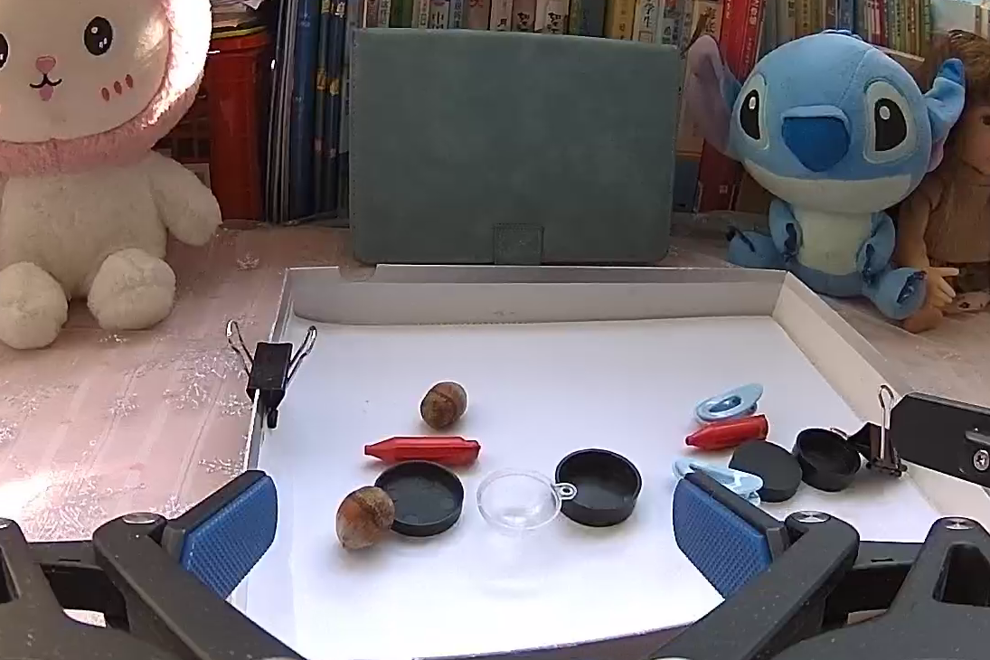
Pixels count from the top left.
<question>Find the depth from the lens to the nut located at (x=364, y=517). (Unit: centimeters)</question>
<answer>about 21.8 cm</answer>
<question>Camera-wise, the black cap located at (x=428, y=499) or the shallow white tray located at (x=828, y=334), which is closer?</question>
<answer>the black cap</answer>
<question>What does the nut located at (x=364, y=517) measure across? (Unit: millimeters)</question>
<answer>about 21 mm</answer>
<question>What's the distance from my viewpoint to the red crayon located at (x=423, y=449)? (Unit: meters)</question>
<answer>about 0.262 m</answer>
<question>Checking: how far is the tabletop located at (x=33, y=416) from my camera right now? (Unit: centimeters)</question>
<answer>about 26.0 cm</answer>
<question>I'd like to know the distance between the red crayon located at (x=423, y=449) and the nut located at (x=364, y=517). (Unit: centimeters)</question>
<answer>about 4.9 cm</answer>
